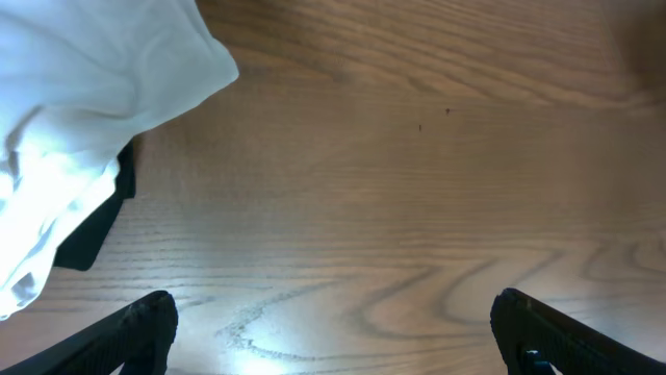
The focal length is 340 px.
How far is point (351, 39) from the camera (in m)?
0.304
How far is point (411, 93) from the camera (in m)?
0.331
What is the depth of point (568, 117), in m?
0.415
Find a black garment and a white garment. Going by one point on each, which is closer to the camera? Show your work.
Black garment: pixel (97, 223), depth: about 21.0 cm
White garment: pixel (84, 104), depth: about 12.1 cm
Depths: 12.1 < 21.0
Closer to the camera: white garment
